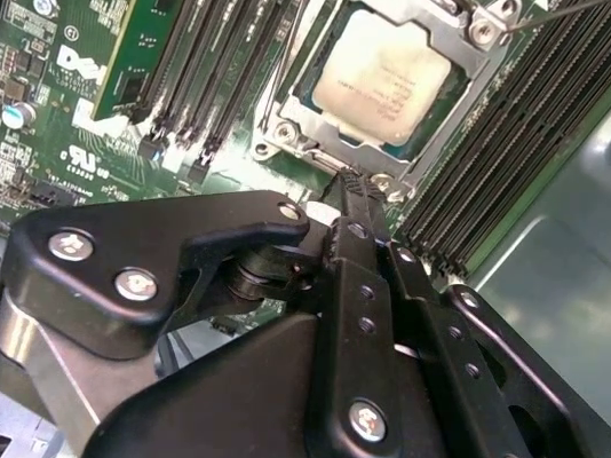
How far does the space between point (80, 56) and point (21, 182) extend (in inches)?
2.51

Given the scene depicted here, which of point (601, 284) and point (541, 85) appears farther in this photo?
point (541, 85)

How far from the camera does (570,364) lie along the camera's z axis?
15.3 cm

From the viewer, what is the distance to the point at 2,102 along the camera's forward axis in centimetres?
18.3

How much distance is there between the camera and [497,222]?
0.675 ft

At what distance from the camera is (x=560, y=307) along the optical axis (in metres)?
0.17

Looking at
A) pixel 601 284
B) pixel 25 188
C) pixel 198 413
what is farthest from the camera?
pixel 25 188

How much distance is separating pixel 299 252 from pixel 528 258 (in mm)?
130

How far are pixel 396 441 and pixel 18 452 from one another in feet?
0.68

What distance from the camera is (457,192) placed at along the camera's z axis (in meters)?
0.20

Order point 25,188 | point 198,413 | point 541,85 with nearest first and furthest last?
1. point 198,413
2. point 541,85
3. point 25,188

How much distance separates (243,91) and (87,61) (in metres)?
0.06

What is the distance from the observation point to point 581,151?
0.19m

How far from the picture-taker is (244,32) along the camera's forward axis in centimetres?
16.8

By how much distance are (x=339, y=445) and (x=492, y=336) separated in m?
0.07

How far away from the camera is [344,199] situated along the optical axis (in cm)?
14.5

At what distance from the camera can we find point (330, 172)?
0.19m

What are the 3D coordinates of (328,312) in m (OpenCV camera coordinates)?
(0.004, 0.015, 0.085)

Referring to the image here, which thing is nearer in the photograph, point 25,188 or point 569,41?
point 569,41

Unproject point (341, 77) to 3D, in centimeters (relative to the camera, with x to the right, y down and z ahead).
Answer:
(1.4, -5.7, 17.0)

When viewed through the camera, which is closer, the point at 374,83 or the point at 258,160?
the point at 374,83

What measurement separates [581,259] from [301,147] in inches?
4.61

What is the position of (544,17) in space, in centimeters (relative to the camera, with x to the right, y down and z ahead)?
(9.0, -8.0, 16.7)
